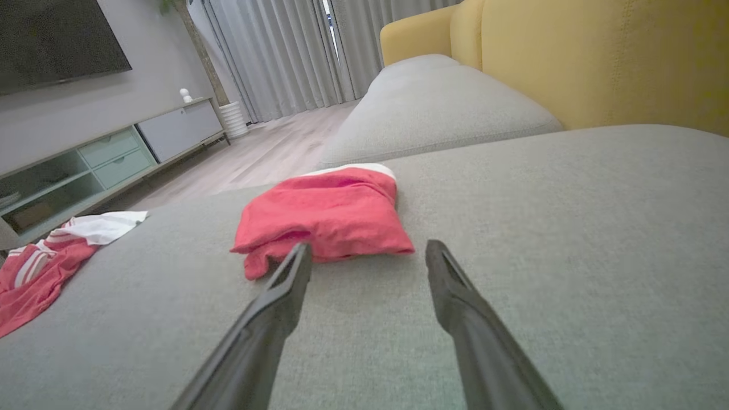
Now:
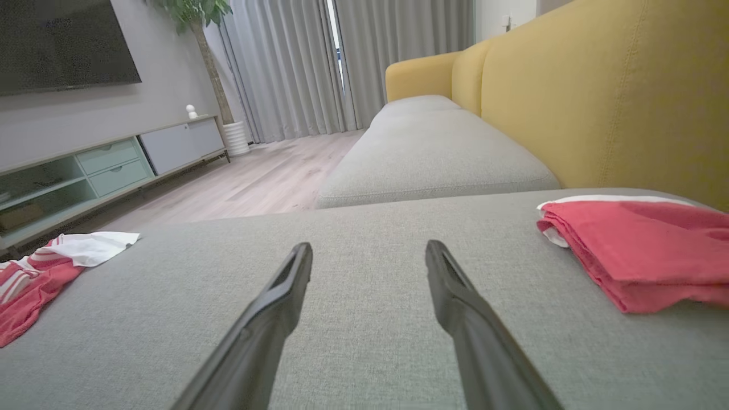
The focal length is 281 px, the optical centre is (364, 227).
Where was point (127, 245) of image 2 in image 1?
[137, 222]
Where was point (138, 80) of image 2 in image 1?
[128, 67]
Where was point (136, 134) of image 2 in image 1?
[134, 123]
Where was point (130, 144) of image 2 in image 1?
[129, 133]
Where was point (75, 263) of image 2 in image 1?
[89, 242]
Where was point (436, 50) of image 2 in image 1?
[432, 6]
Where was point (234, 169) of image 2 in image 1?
[235, 151]
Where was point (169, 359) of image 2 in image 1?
[185, 312]
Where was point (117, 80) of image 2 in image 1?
[107, 69]
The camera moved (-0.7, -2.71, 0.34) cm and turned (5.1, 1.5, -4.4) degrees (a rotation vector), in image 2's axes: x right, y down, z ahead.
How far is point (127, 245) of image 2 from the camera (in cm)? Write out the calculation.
Match in image 1: (137, 222)
Lens distortion: small
Corrected for the turn = (137, 222) rotated by (-5.1, -1.5, 4.4) degrees = (125, 229)
Parallax in y = 229 - 245 = -16 px
Pixels from centre = 229 - 227 = 2 px
Depth = (focal length · move down - pixels from centre · move ahead) / parallax = (281 · (-2.71) - 2 · 0.34) / (-16) = (-761.51 - 0.68) / (-16) = -762.19 / (-16) = 47.6 cm
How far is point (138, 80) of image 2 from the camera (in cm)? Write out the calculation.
Match in image 1: (128, 67)
Lens distortion: too large to triangulate
Estimated depth ≈ 228.3 cm
